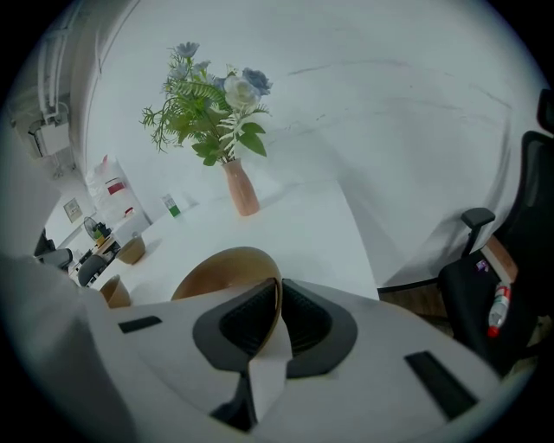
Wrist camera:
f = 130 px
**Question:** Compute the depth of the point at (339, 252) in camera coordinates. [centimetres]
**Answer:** About 16.3 cm from the camera.

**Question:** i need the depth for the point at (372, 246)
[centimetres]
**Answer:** 46.4 cm or so.

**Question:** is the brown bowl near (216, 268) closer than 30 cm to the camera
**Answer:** yes

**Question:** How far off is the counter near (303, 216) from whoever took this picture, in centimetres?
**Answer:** It's roughly 25.3 cm from the lens.

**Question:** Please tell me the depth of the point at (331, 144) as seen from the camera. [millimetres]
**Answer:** 315 mm.

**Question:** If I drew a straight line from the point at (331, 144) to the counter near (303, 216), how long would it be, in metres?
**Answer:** About 0.227 m, straight-line.

